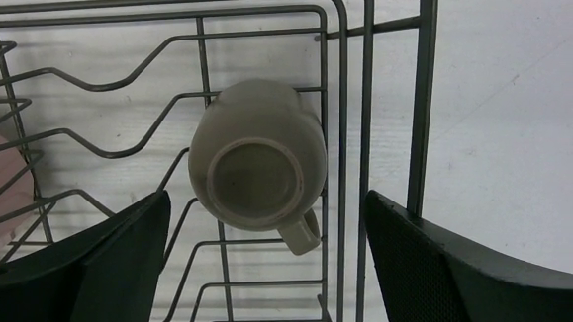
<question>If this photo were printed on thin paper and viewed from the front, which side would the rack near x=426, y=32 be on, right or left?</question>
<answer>right</answer>
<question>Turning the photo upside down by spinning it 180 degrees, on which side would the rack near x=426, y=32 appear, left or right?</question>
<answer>left</answer>
